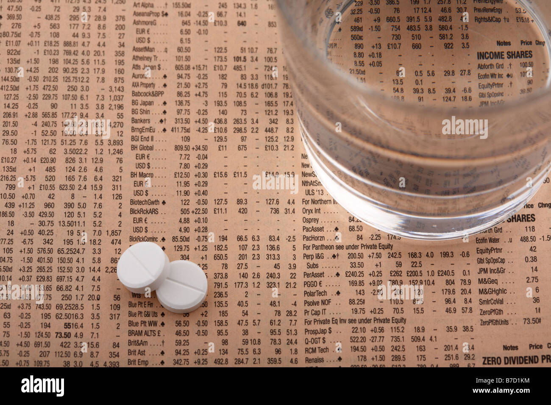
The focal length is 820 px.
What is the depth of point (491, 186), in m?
0.19
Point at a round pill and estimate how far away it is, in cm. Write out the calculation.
Pixel: (143, 267)
Opposite edges: (120, 280), (165, 254)
Size in pixels = sqrt((165 - 120)^2 + (280 - 254)^2) = 52 px
Real size ≈ 1.2 cm
Distance = focal length * real size / size in pixels = 820 * 1.2 / 52 = 18.9 cm
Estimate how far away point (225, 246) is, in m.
0.20
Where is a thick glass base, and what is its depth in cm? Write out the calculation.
Pixel: (409, 220)
Opposite edges: (318, 179), (520, 209)
Size in pixels = sqrt((520 - 318)^2 + (209 - 179)^2) = 204 px
Real size ≈ 5.0 cm
Distance = focal length * real size / size in pixels = 820 * 5.0 / 204 = 20.1 cm
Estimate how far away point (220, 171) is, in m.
0.21
